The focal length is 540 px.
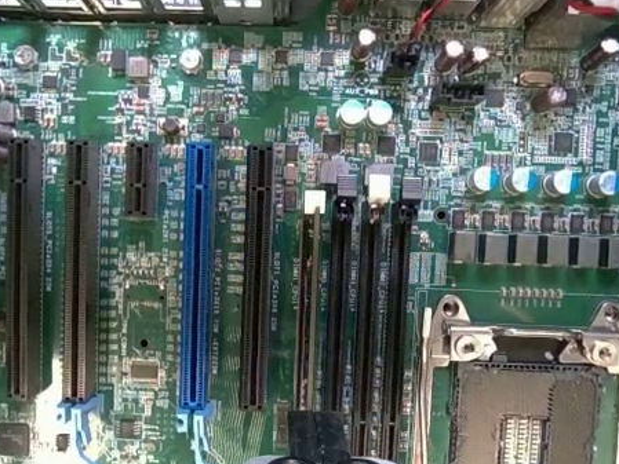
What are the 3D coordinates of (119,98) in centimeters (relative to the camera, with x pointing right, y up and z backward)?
(-6.6, 4.6, -18.7)

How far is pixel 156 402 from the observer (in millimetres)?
185

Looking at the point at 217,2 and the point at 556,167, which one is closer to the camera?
the point at 217,2

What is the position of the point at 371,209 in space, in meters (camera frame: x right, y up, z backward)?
(0.020, 0.007, -0.184)

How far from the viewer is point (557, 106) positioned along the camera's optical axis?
187 mm

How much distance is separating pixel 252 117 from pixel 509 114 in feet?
0.29

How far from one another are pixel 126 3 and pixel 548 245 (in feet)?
0.54

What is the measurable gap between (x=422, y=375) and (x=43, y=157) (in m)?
0.15

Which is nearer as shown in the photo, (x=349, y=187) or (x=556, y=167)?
(x=349, y=187)

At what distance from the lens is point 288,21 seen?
19.0 centimetres

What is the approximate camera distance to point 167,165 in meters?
0.19

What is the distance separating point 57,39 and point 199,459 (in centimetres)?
15.1

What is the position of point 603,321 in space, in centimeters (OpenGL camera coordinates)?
(10.2, -3.1, -19.2)

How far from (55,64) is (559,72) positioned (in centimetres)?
17.2

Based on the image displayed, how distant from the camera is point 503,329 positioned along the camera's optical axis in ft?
0.62

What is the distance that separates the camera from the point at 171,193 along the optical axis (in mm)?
187

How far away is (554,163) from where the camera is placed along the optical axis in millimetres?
193

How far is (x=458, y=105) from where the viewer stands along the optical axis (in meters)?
0.19

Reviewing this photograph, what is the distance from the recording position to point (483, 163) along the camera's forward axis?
0.19 meters

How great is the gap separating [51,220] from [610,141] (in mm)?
194

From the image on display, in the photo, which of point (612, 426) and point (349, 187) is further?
point (612, 426)
